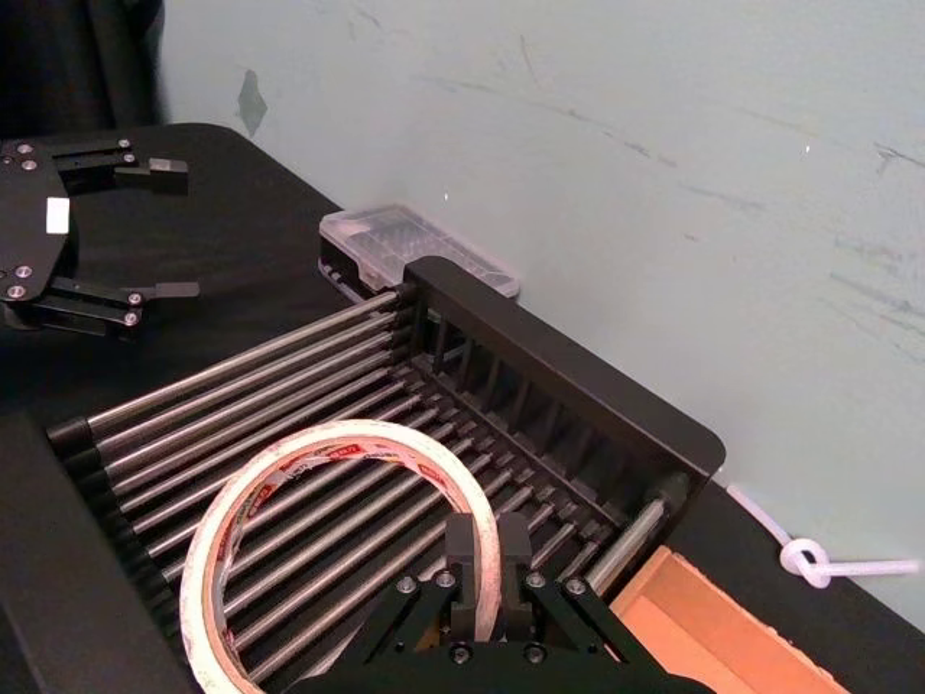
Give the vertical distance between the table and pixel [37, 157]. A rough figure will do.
Its height is 6 inches.
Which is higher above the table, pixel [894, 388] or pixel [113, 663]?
Pixel [894, 388] is higher.
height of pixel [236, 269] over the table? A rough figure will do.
It's 0 inches up.
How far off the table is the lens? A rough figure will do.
It's 11 inches up.
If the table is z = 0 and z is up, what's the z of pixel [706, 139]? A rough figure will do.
It's 8 inches up.
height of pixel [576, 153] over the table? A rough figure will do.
It's 6 inches up.
